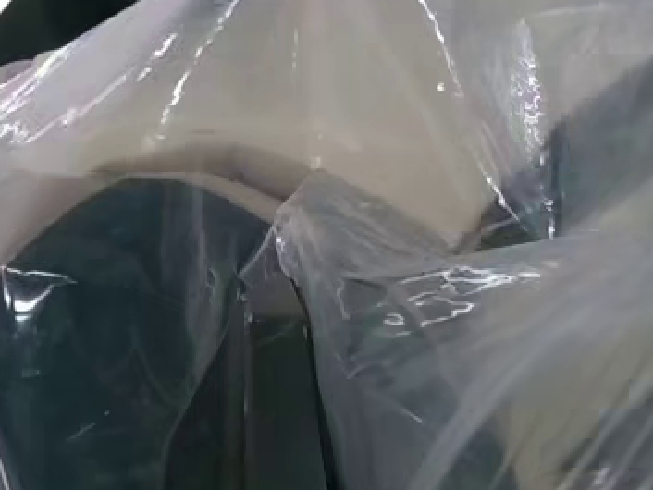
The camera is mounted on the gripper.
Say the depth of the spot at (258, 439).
6.2cm

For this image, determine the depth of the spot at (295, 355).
7.5cm

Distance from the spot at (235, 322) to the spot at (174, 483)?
2.3cm

